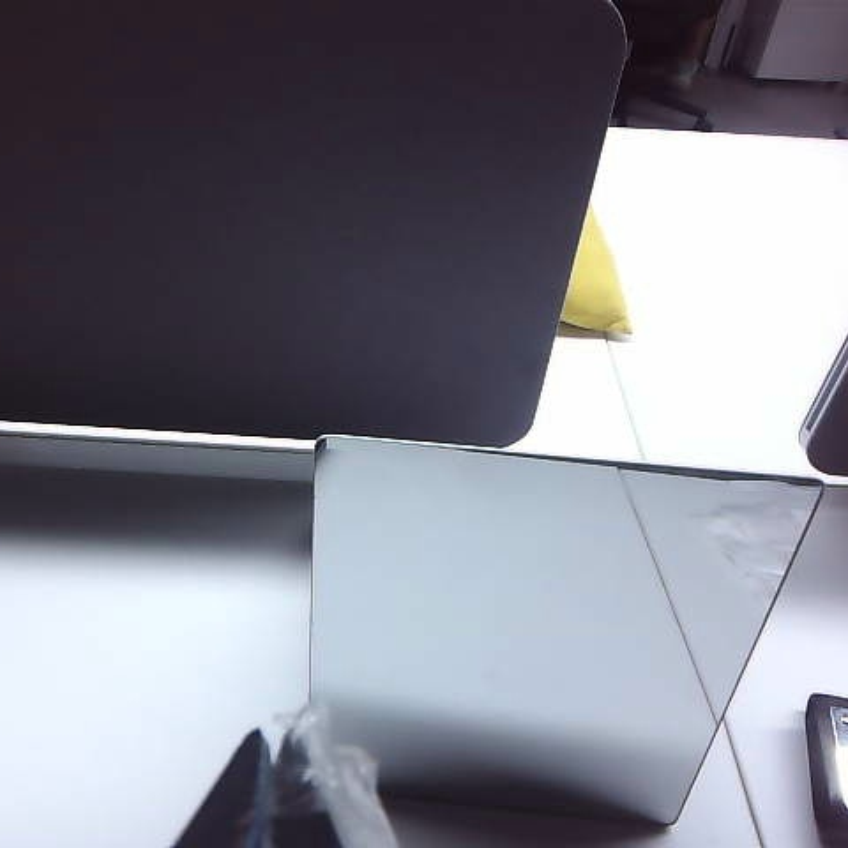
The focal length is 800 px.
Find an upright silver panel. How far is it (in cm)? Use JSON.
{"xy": [497, 619], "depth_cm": 35.1}
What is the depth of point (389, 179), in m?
0.46
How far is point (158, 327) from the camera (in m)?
0.55
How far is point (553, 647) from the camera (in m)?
0.36
